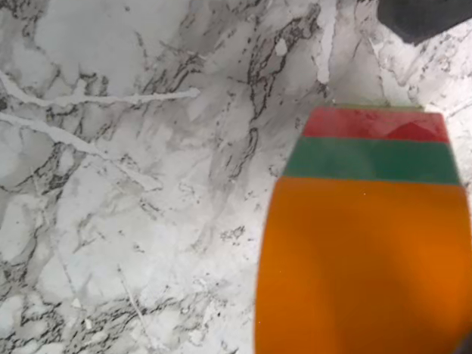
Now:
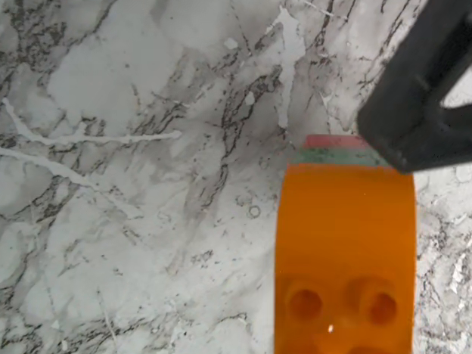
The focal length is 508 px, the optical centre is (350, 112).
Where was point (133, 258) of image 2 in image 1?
[154, 234]
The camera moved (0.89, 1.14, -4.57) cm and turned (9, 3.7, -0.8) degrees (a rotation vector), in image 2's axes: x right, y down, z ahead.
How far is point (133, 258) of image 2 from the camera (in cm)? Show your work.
In image 1: (154, 234)
Lens distortion: small, but non-square pixels can throw off triangulation
Estimated depth ≈ 22.4 cm
